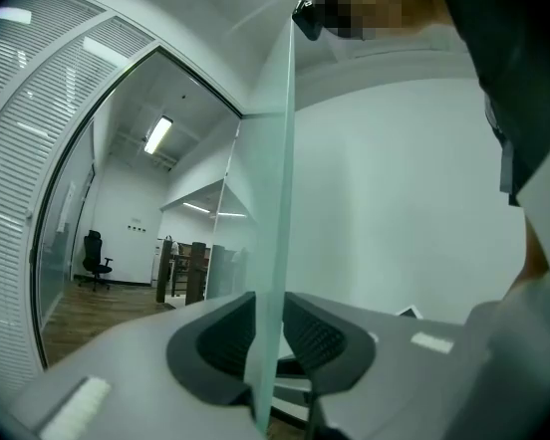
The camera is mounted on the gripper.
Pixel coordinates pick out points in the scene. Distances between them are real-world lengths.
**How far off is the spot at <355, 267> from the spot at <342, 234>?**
The distance is about 6.4 inches.

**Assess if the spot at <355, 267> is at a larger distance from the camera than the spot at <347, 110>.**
No

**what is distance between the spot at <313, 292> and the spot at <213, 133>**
~114.8 inches

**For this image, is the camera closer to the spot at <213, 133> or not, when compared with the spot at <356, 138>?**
No

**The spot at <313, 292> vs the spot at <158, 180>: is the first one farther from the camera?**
No

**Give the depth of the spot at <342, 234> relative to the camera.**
About 26.6 inches from the camera.

